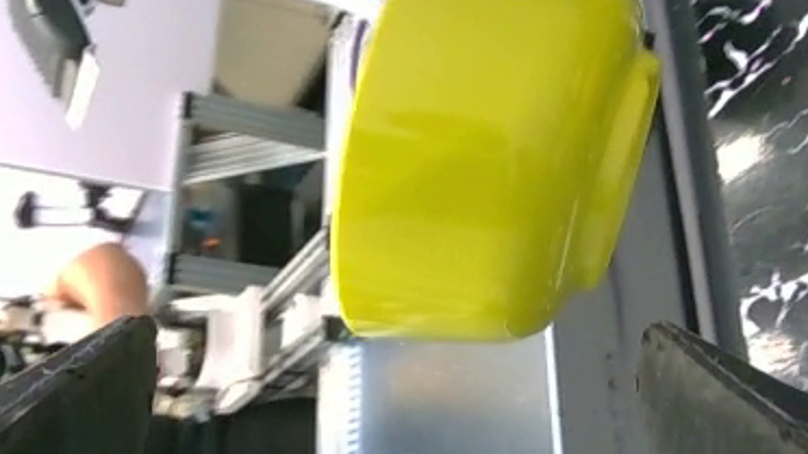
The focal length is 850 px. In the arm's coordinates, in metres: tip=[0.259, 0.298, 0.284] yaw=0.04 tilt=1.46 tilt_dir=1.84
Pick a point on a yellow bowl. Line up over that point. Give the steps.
Yellow bowl: at (489, 140)
Going straight down, the gripper lands: right of the picture
Error right in the picture ≈ 0.010 m, after correcting for the viewing angle (in raw pixels, the point is left of the landing spot)
Error up in the picture ≈ 0.039 m
Picture right, in the arm's axes = (cos(yaw), sin(yaw)) = (cos(0.04), sin(0.04)) = (0.999, 0.040)
Picture up, in the arm's axes = (-sin(yaw), cos(yaw)) = (-0.040, 0.999)
Move = error right × picture right + error up × picture up = 0.010 × (0.999, 0.040) + 0.039 × (-0.040, 0.999) = (0.008, 0.039) m
Target = tip + move = (0.259, 0.298) + (0.008, 0.039) = (0.267, 0.337) m
Length of the move = √(0.008² + 0.039²) = 0.040 m
Already lined up (within 0.02 m)? 0.040 ≥ 0.02, so no
